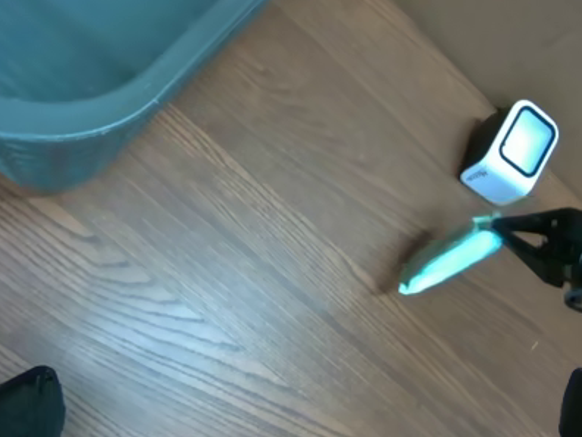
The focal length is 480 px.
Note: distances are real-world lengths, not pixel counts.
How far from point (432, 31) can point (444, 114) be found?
13.2 cm

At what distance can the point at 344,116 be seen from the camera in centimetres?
62.3

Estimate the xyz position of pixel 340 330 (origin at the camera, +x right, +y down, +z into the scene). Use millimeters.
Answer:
(58, 130, 551)

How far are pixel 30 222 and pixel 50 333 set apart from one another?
10.4 cm

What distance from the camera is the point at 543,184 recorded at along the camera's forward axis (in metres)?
0.75

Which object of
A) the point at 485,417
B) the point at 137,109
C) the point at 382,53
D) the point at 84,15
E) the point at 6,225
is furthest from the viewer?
the point at 382,53

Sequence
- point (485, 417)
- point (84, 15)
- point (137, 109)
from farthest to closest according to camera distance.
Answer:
point (485, 417) → point (84, 15) → point (137, 109)

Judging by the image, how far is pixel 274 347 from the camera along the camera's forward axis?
1.689 ft

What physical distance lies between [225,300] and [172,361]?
0.261ft

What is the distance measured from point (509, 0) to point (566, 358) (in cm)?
51.6

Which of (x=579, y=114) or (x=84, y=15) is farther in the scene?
(x=579, y=114)

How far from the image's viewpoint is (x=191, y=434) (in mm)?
463

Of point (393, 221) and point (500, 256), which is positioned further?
point (500, 256)

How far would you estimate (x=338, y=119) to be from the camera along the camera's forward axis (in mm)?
617

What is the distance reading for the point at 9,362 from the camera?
16.45 inches

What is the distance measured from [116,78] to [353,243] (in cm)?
32.4

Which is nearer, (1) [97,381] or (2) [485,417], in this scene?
(1) [97,381]

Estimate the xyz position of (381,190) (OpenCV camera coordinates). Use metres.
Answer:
(0.118, -0.036, 0.620)

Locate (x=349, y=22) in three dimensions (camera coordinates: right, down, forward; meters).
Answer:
(0.081, -0.270, 0.661)

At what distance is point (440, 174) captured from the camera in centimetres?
66.8

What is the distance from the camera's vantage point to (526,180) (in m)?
0.65

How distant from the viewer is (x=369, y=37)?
0.67 meters

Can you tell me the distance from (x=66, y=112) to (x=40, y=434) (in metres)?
0.24
